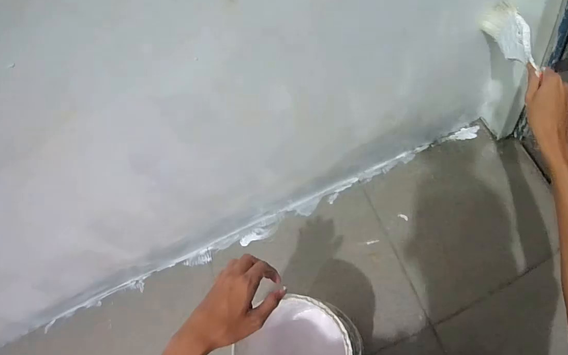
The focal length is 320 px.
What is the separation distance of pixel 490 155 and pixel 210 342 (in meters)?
0.677

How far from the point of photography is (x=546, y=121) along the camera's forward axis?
282 millimetres

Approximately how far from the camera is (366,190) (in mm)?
688

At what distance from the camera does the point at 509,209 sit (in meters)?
0.548

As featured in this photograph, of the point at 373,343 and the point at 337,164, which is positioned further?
the point at 337,164

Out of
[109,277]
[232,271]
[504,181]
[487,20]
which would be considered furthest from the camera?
[109,277]

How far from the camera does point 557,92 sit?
274mm

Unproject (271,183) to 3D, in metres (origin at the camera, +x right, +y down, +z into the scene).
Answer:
(-0.025, 0.011, 0.637)

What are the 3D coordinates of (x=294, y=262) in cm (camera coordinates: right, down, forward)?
(2.0, 18.0, 66.5)

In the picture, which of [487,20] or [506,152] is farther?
[506,152]

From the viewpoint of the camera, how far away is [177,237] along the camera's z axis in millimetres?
672

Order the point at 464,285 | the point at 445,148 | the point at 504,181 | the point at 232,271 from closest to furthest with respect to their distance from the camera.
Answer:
the point at 232,271 < the point at 464,285 < the point at 504,181 < the point at 445,148

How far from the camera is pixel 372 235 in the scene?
63.0cm

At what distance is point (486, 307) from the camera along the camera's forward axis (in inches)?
18.99

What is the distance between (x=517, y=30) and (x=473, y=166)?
1.151ft

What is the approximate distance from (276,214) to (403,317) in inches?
14.30

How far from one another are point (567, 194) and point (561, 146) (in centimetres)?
6.0

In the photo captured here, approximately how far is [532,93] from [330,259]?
0.492 meters

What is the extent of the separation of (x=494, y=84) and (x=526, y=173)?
0.708 ft

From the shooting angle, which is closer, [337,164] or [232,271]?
[232,271]

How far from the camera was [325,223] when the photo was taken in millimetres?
684

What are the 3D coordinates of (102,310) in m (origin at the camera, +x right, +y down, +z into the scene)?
(-0.566, 0.377, 0.787)

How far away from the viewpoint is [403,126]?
0.623 m
